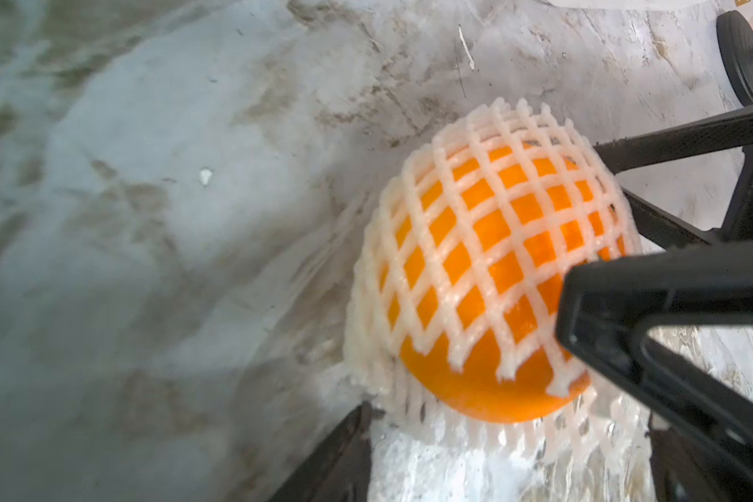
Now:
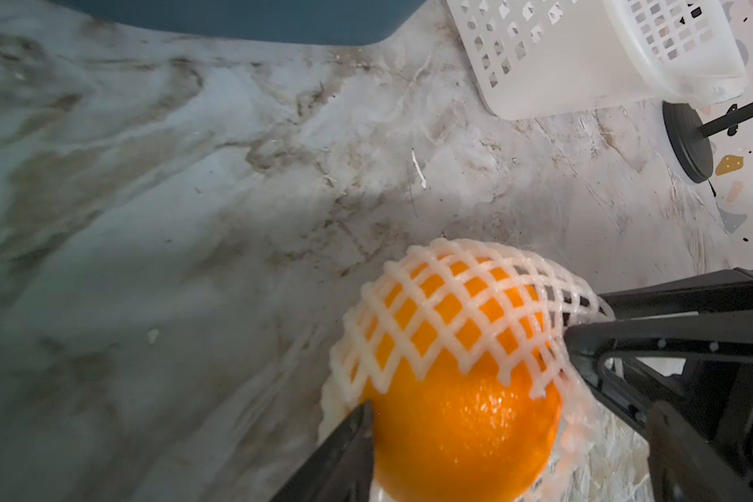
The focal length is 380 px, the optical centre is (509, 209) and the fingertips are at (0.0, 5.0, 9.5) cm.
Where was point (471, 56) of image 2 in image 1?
out of view
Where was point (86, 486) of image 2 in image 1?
[153, 313]
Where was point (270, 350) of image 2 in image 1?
[323, 210]
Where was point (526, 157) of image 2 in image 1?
[576, 54]
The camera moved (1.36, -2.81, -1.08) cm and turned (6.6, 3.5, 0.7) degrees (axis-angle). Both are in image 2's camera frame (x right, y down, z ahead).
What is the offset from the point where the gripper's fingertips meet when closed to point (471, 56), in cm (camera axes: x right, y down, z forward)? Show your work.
In image 1: out of view, so can't triangulate
Depth ≈ 21.1 cm
Right of the camera ≈ -2.1 cm
Down from the camera ≈ -8.0 cm
Offset = (right, down, depth) - fingertips = (-2.1, -8.0, 21.1) - (0.0, 5.0, 9.5) = (-2.1, -13.0, 11.6) cm
Between the fingers? no
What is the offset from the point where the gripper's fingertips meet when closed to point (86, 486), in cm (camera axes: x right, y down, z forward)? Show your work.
In image 1: (153, 313)
Lens distortion: small, but non-square pixels can throw off triangulation
Depth ≈ 8.8 cm
Right of the camera ≈ -9.9 cm
Down from the camera ≈ 6.0 cm
Offset = (right, down, depth) - fingertips = (-9.9, 6.0, 8.8) - (0.0, 5.0, 9.5) = (-9.9, 1.0, -0.7) cm
Between the fingers? no
